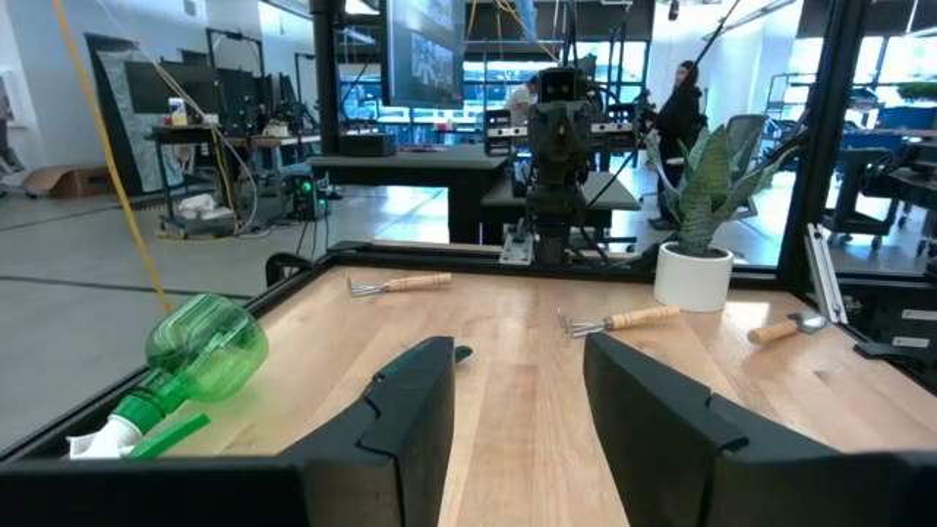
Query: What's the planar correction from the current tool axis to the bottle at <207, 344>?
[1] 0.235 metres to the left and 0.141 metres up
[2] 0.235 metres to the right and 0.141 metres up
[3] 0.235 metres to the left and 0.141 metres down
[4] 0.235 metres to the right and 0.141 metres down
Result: [3] 0.235 metres to the left and 0.141 metres down
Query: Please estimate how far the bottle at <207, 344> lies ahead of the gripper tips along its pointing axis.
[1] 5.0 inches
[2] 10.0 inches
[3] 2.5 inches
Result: [2] 10.0 inches
